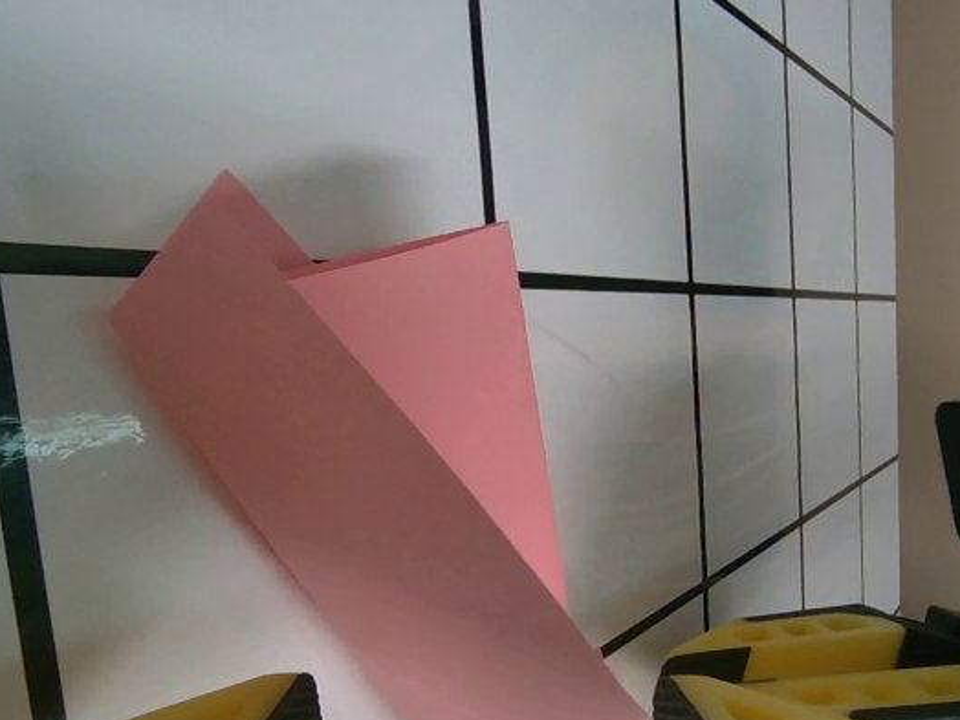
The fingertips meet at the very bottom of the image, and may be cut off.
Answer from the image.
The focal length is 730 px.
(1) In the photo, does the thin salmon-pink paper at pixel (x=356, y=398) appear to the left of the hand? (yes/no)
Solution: yes
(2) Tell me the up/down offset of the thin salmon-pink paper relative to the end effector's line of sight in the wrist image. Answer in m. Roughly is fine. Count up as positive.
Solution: +0.03
